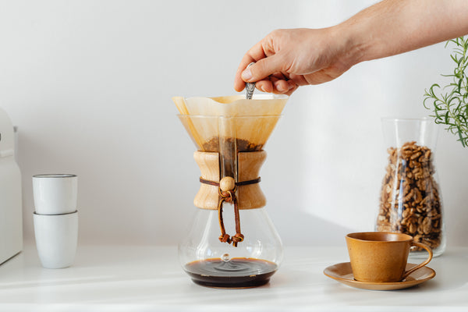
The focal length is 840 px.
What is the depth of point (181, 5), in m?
1.297
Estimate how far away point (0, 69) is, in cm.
131.2
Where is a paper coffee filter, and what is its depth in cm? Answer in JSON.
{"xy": [230, 119], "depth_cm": 102.3}
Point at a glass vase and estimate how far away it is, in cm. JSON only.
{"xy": [412, 185], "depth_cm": 118.7}
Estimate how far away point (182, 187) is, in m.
1.320
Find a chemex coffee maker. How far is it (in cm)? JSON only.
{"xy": [231, 191], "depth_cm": 102.5}
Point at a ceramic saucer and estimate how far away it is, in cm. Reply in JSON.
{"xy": [349, 280], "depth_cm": 103.3}
